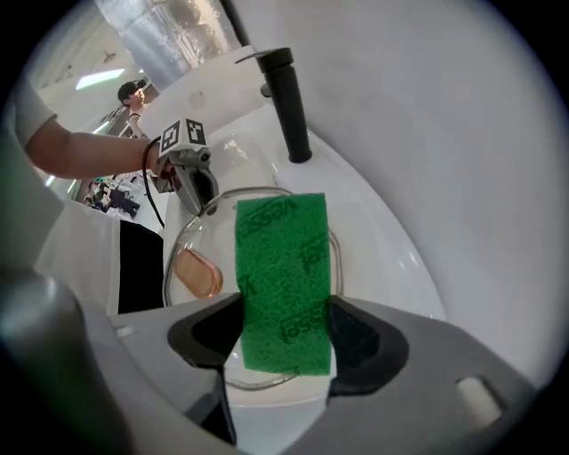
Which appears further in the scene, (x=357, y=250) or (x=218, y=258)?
(x=218, y=258)

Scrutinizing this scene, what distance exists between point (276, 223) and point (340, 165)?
18.3 cm

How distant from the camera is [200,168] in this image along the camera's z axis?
0.767 feet

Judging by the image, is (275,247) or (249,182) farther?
(249,182)

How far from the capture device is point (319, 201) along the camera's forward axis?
9.3cm

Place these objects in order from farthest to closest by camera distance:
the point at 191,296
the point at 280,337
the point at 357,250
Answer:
the point at 191,296, the point at 357,250, the point at 280,337

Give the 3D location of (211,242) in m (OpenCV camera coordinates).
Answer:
(-0.134, 0.027, 0.226)

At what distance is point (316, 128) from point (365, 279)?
0.299 metres

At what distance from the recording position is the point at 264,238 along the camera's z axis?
91 mm

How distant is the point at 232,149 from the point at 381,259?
0.414 m

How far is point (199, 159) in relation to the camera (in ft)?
0.732

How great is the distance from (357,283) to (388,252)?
0.056 metres

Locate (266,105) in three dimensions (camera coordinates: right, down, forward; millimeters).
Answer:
(-66, -444, 386)

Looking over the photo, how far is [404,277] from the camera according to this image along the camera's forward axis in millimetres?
127

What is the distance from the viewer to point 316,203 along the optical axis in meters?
0.093

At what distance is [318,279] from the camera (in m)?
0.084

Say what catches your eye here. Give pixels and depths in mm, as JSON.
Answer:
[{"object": "lid", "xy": [200, 239], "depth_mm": 233}, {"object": "sponge", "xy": [284, 275], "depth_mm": 87}]

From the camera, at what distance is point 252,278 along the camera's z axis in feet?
0.285
